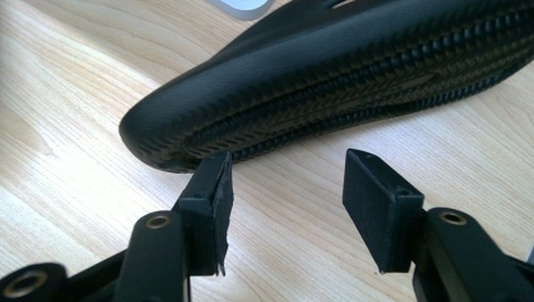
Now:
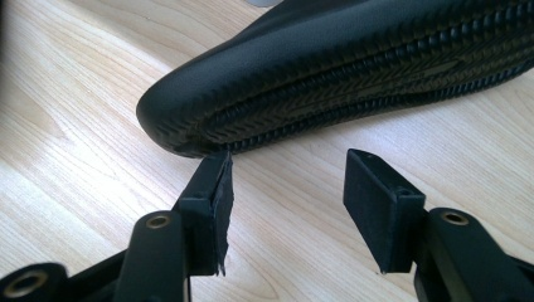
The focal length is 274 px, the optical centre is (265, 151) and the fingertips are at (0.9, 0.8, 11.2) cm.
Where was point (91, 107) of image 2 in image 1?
[79, 123]
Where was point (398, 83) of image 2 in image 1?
[376, 96]
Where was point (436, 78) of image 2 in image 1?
[414, 90]
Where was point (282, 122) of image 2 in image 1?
[264, 137]
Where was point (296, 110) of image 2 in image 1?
[277, 125]
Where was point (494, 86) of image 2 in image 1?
[475, 94]
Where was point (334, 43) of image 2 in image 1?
[318, 59]
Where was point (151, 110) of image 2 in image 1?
[132, 130]
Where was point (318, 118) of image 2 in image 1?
[300, 132]
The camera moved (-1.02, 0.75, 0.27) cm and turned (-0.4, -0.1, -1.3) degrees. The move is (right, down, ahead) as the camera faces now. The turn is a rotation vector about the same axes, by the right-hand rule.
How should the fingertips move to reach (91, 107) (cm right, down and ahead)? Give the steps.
Match in image 1: (79, 123)
Lens distortion: small
Without the rotation = (79, 123) rotated by (0.4, 0.1, 1.3) degrees = (80, 117)
Parallax in x = 80 - 91 = -11 px
Pixels from centre = 80 - 265 = -185 px
Depth = (focal length · move right - pixels from centre · move ahead) / parallax = (274 · (-1.02) - (-185) · 0.27) / (-11) = (-279.48 - (-49.95)) / (-11) = -229.53 / (-11) = 20.9 cm
Right of the camera = (x - centre x) · depth / focal length = (91 - 265) · 20.9 / 274 = -13.3 cm
Down from the camera = (y - centre y) · depth / focal length = (107 - 151) · 20.9 / 274 = -3.4 cm
Offset = (right, down, depth) - fingertips = (-13.3, -3.4, 20.9) - (0.9, 0.8, 11.2) = (-14.2, -4.2, 9.7) cm
Between the fingers? no
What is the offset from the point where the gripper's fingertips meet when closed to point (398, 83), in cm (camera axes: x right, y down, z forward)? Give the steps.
Match in image 1: (376, 96)
Lens distortion: small
Without the rotation = (376, 96) rotated by (0.4, 0.1, 1.3) degrees = (378, 97)
Parallax in x = 378 - 398 = -20 px
Pixels from centre = 378 - 265 = 113 px
Depth = (focal length · move right - pixels from centre · move ahead) / parallax = (274 · (-1.02) - 113 · 0.27) / (-20) = (-279.48 - 30.51) / (-20) = -309.99 / (-20) = 15.5 cm
Right of the camera = (x - centre x) · depth / focal length = (398 - 265) · 15.5 / 274 = 7.5 cm
Down from the camera = (y - centre y) · depth / focal length = (83 - 151) · 15.5 / 274 = -3.8 cm
Offset = (right, down, depth) - fingertips = (7.5, -3.8, 15.5) - (0.9, 0.8, 11.2) = (6.6, -4.6, 4.3) cm
Between the fingers? no
